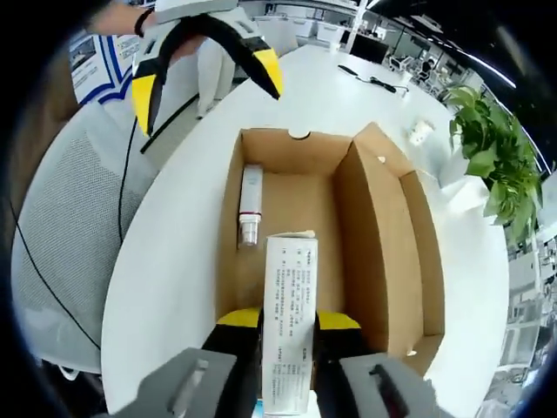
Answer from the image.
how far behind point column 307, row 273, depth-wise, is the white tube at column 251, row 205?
0.136 m
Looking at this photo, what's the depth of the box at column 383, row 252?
0.163 m
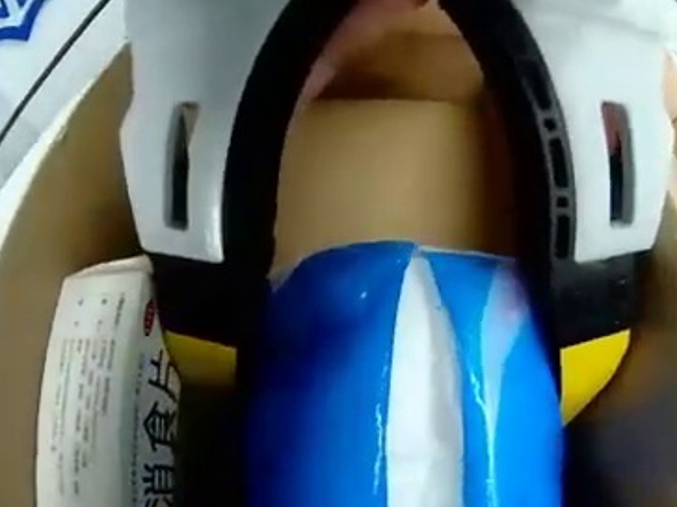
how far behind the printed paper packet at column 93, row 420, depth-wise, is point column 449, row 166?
0.116 m
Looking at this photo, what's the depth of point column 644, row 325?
0.072 m
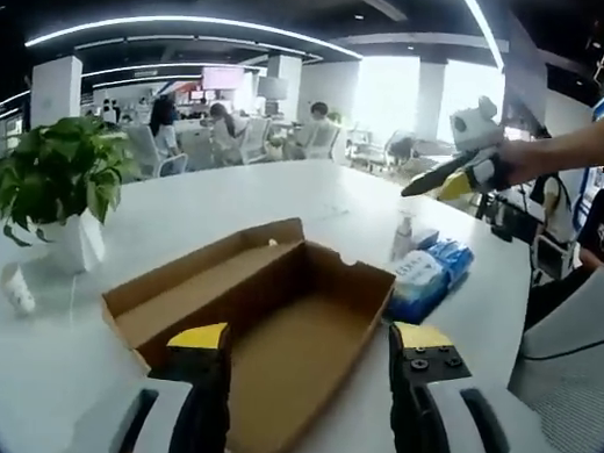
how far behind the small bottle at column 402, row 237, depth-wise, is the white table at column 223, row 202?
0.257 m
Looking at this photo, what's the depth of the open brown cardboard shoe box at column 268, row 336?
0.306 m
